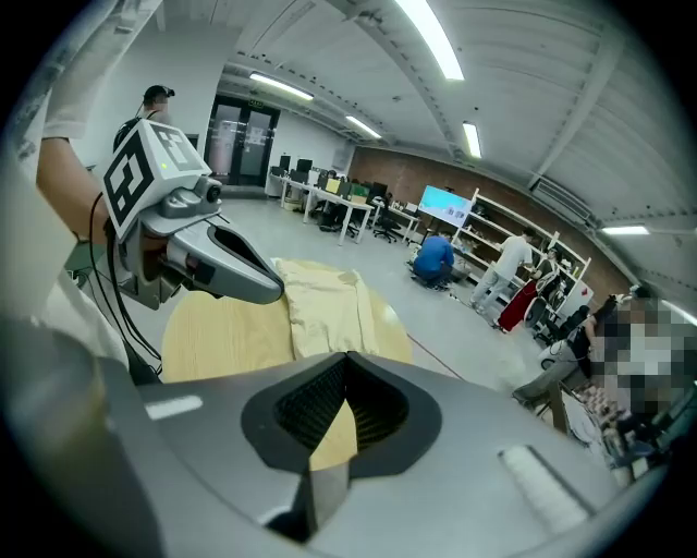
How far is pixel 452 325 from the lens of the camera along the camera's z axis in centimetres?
178.2

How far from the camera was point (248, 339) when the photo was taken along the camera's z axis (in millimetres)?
287

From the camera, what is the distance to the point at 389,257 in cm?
307.3

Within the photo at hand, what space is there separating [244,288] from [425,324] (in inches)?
74.51

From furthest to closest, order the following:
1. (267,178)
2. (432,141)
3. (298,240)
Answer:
(267,178), (432,141), (298,240)

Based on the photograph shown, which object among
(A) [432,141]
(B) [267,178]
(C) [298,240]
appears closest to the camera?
(C) [298,240]

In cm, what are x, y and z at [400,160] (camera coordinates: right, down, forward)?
(162.6, -350.5, 448.7)

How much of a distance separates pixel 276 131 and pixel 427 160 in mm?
4471

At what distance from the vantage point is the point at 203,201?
0.118 metres

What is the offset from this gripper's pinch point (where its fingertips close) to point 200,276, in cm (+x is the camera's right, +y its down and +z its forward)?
(-11.5, -4.9, 0.1)

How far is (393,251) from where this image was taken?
11.482 ft

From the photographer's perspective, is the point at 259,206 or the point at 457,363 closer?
the point at 457,363

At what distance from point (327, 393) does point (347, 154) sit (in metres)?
6.997

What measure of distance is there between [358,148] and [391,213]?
2988mm

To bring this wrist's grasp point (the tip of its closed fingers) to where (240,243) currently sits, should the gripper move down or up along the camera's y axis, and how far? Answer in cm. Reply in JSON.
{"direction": "up", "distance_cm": 8.3}

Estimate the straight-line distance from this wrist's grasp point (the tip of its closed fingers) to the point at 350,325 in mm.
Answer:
299

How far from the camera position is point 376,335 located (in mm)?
405

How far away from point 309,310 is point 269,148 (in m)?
5.496

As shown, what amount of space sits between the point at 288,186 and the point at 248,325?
4596 millimetres

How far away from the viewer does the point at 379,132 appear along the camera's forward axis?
12.149 feet

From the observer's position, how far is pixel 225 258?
0.115 m

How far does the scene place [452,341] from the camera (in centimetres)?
152.0

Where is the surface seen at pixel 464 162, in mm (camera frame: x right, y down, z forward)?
(3026, -2838, 3283)

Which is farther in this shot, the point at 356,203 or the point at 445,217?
the point at 445,217

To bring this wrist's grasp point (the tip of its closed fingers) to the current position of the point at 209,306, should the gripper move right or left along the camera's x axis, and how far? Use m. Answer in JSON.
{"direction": "left", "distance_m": 0.316}

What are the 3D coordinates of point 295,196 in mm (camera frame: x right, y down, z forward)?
(-1385, -1940, 3931)

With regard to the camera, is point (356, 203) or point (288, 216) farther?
point (288, 216)
